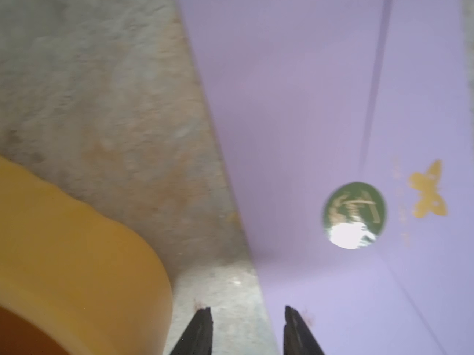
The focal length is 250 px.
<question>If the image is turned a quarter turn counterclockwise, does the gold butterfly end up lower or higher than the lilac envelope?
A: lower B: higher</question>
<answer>B</answer>
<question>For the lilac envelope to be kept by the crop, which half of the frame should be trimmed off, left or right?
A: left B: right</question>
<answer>A</answer>
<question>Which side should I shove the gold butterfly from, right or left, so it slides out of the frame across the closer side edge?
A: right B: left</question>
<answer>B</answer>
